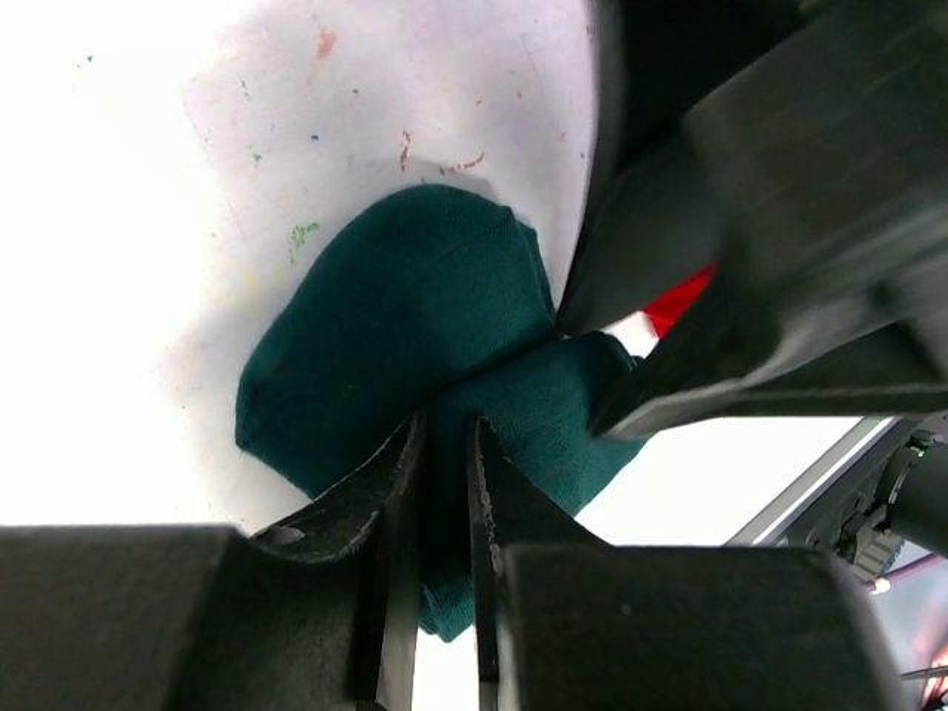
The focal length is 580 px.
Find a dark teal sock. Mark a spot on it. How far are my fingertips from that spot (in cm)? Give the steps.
Where the fingertips would meet: pixel (448, 428), depth: about 14.9 cm
Dark teal sock: pixel (430, 289), depth: about 13.9 cm
Forward = object depth - fingertip depth = 13.9 - 14.9 = -1.0 cm
Right of the fingertips: about -0.4 cm
Down from the fingertips: about -3.4 cm
Total distance = sqrt(forward^2 + right^2 + down^2) = sqrt((-1.0)^2 + (-0.4)^2 + (-3.4)^2) = 3.6 cm
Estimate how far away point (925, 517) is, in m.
0.325
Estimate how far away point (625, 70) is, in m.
0.092
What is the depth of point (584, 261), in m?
0.137
